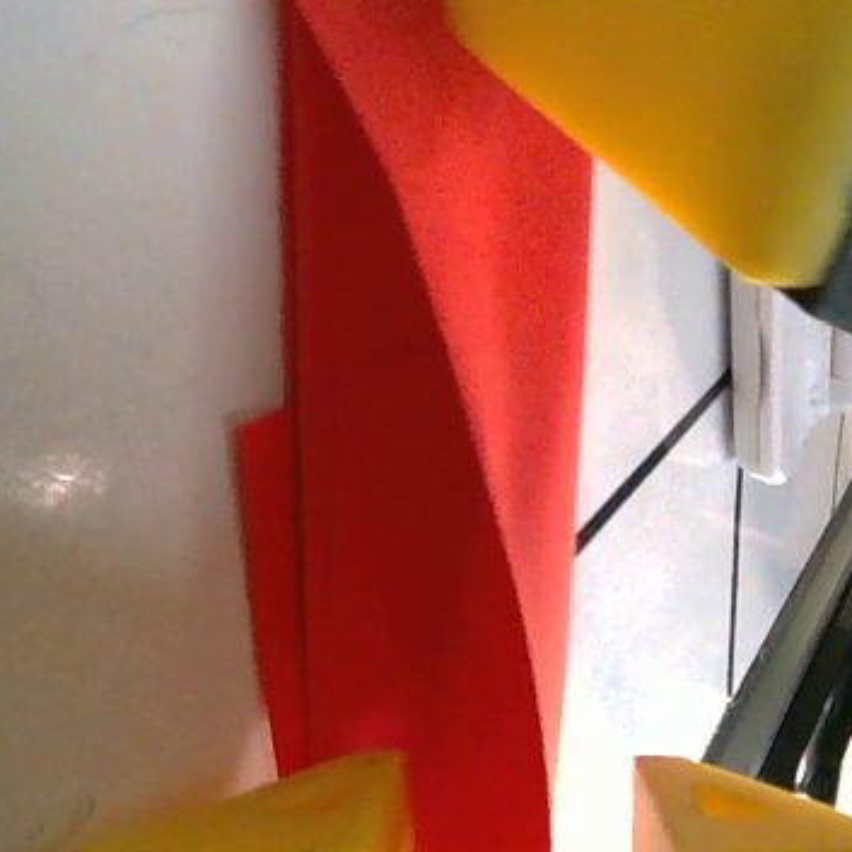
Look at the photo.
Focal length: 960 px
1. Can you tell me how I should move the hand, sideways, vertically and forward or back, to get to the red paper located at x=413, y=476? I need it in centimeters. Tell me briefly.
Should be 1.0 cm to the left, 2.9 cm up and 1.2 cm forward.
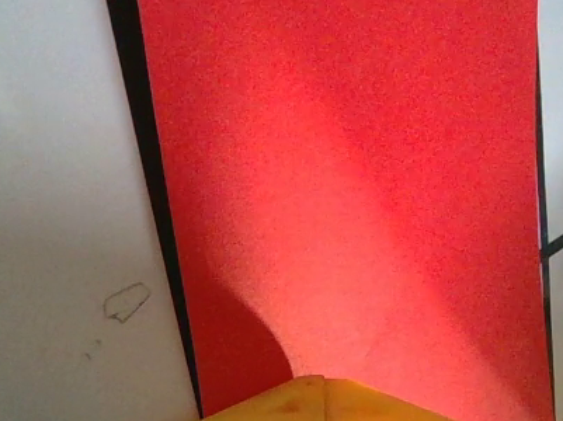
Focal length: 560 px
2. Can you tell me how I should move the hand, sideways, vertically and forward or back, to get to the red sheet located at x=339, y=11? I need it in centimeters. Tell me briefly.
Should be 0.3 cm to the right, 6.0 cm up and 2.7 cm forward.
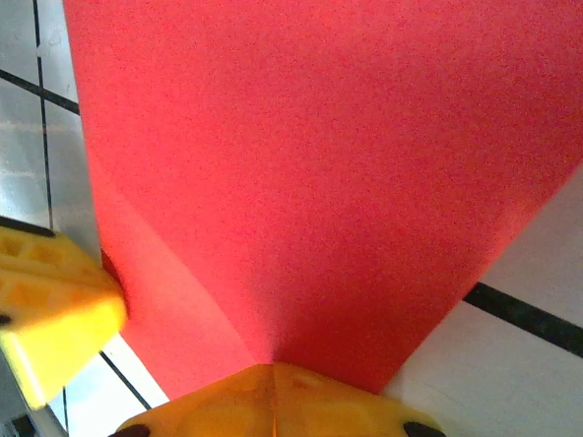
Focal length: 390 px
3. Can you tell me how I should move the hand, sideways, vertically and forward or back, to get to the strip located at x=561, y=334? I need it in centimeters. Tell me briefly.
Should be 3.8 cm to the right, 3.7 cm up and 2.6 cm back.
